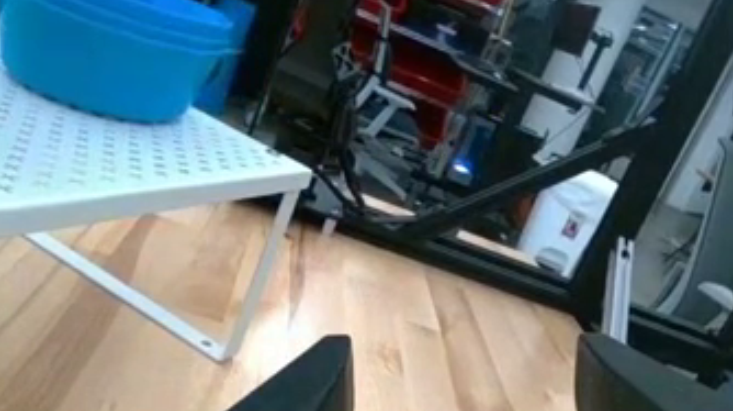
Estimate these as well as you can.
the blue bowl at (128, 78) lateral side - left
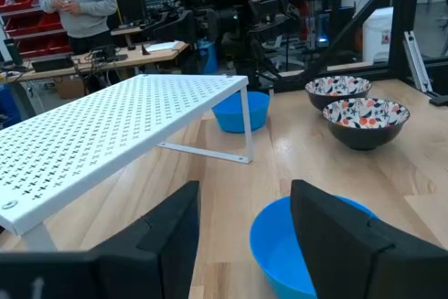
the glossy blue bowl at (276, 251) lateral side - right
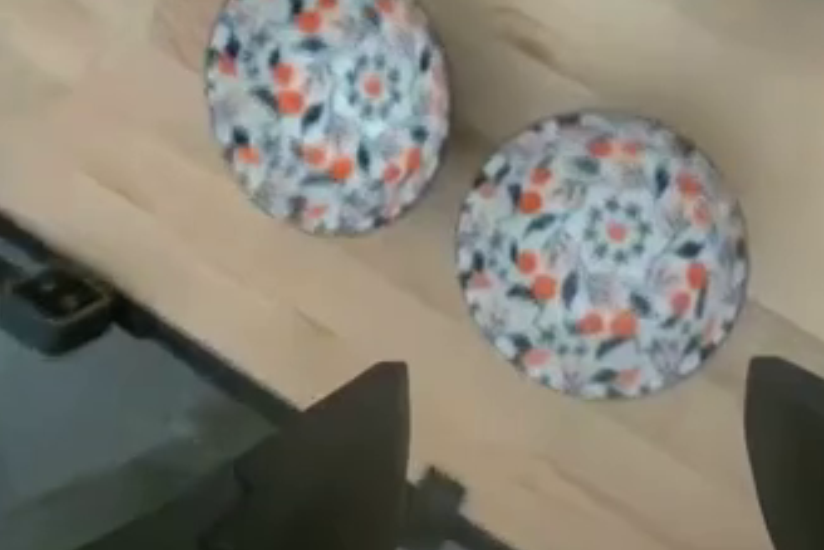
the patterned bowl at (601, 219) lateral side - right
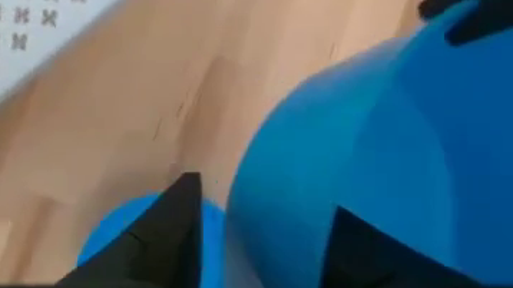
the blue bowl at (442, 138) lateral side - right
